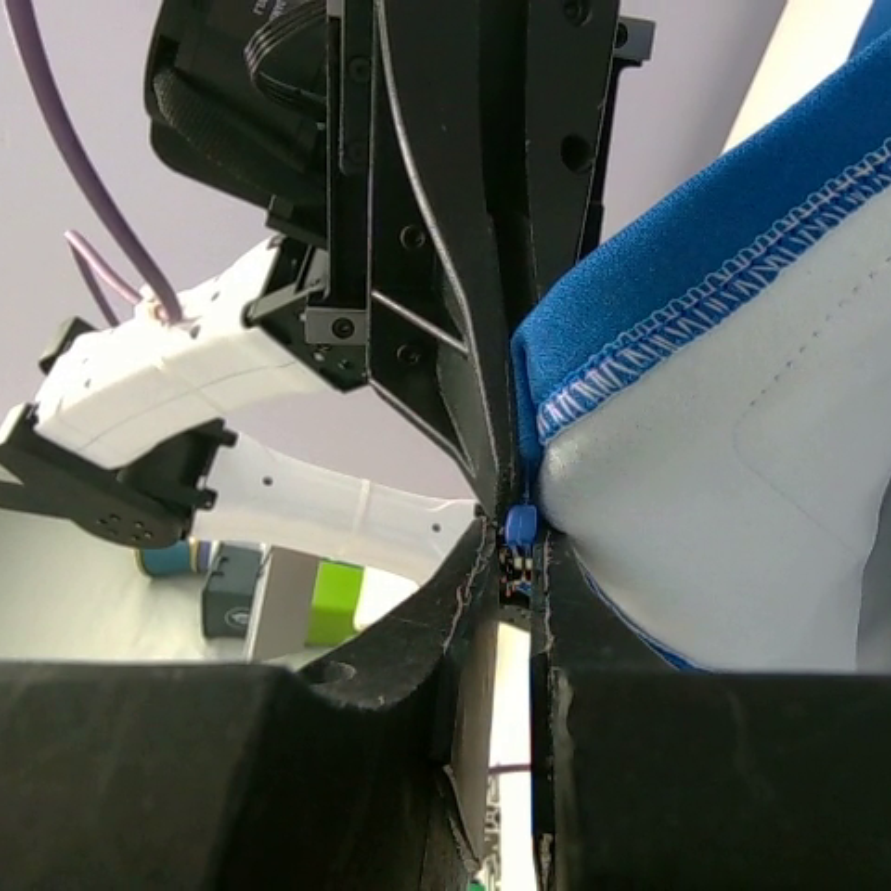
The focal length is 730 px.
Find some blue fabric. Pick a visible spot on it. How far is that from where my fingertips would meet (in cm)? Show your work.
Where the fingertips would meet: at (519, 532), depth: about 14.9 cm
Blue fabric: at (669, 279), depth: about 12.2 cm
Forward = object depth - fingertip depth = 12.2 - 14.9 = -2.7 cm
Right of the fingertips: about 2.6 cm
Down from the fingertips: about -4.6 cm
Total distance = sqrt(forward^2 + right^2 + down^2) = sqrt((-2.7)^2 + 2.6^2 + (-4.6)^2) = 5.9 cm
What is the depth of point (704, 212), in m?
0.121
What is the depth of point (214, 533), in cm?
48.3
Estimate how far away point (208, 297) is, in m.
0.335
